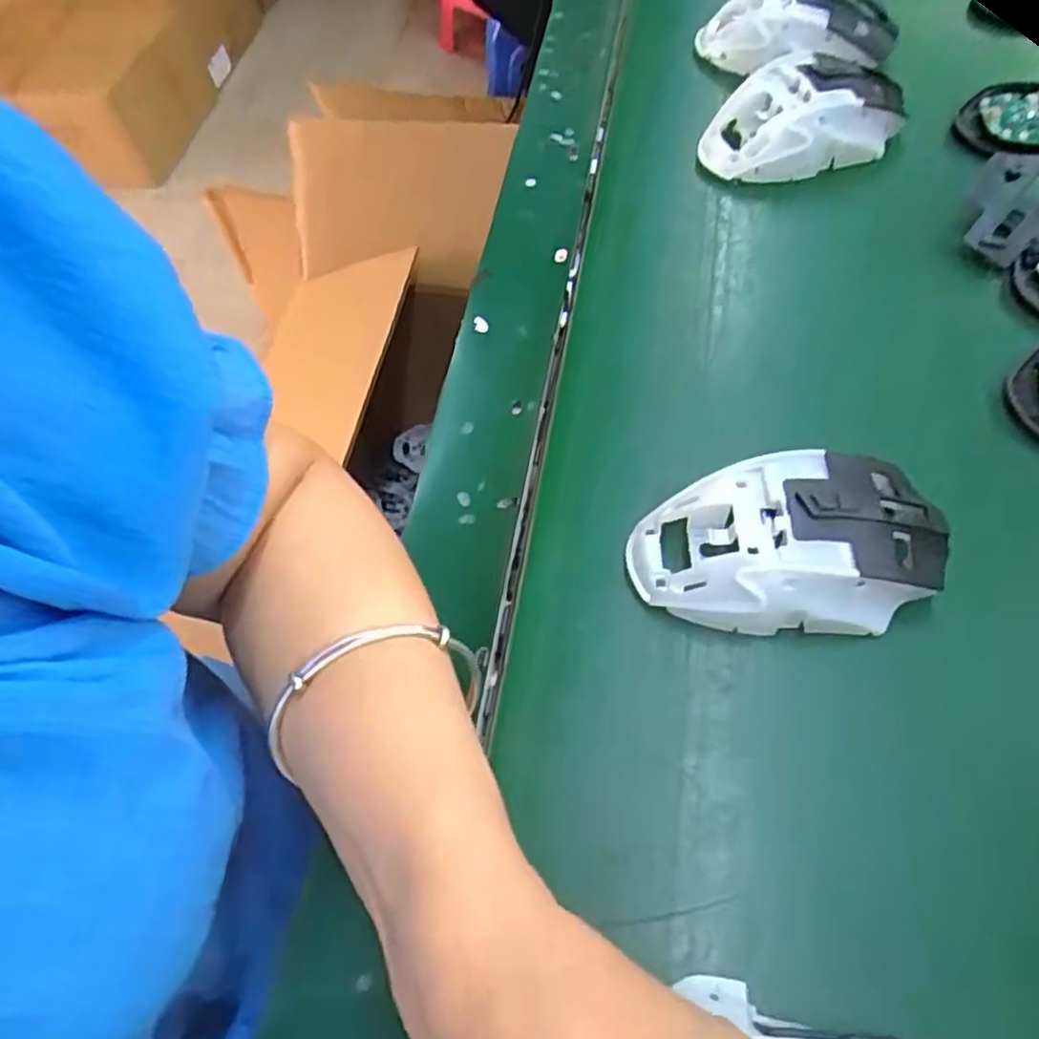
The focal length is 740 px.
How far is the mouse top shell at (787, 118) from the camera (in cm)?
42.1
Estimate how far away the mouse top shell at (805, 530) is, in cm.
28.6
